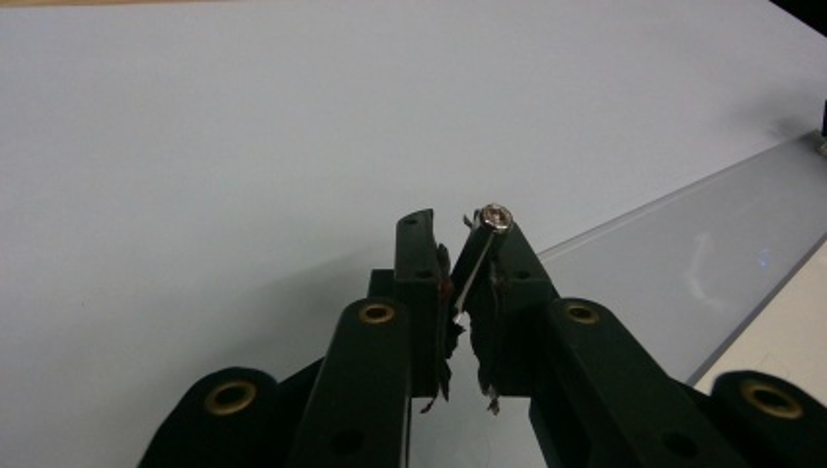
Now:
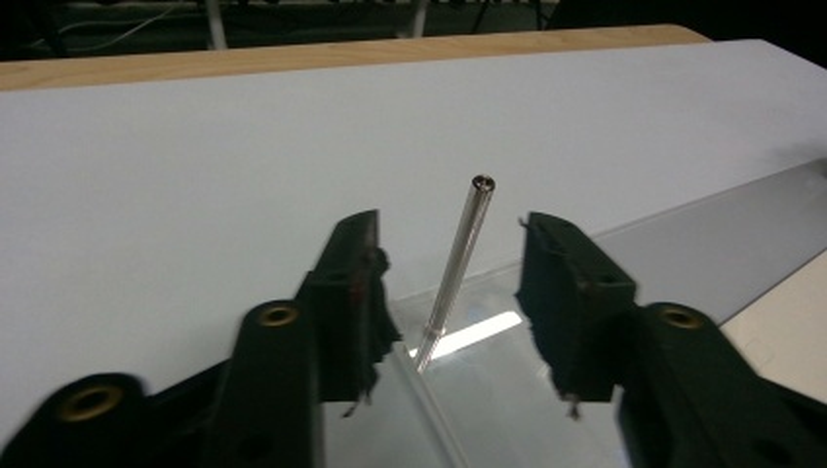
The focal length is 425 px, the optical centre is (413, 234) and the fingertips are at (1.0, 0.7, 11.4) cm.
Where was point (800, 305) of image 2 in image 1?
[803, 309]
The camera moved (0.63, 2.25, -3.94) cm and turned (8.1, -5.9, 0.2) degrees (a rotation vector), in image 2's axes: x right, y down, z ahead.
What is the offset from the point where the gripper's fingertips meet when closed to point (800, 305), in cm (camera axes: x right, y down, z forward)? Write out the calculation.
Same point in image 1: (803, 309)
Lens distortion: small
Without the rotation = (803, 309) rotated by (-8.1, 5.9, -0.2) degrees = (911, 384)
Shift in x = 911 - 800 = 111 px
Pixels from centre = 911 - 413 = 498 px
Depth = (focal length · move right - pixels from centre · move ahead) / shift = (425 · 0.63 - 498 · (-3.94)) / 111 = (267.75 - (-1962.12)) / 111 = 2229.87 / 111 = 20.1 cm
Right of the camera ≈ 18.5 cm
Down from the camera ≈ 3.4 cm
Offset = (right, down, depth) - fingertips = (18.5, 3.4, 20.1) - (1.0, 0.7, 11.4) = (17.5, 2.7, 8.7) cm
Between the fingers? no
